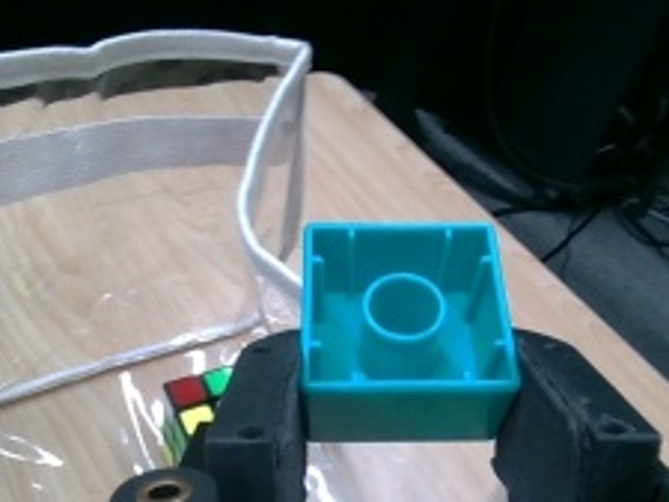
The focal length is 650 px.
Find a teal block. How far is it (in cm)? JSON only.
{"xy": [408, 351], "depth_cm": 9.5}
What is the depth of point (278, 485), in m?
0.071
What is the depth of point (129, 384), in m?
0.380
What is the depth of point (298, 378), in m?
0.089
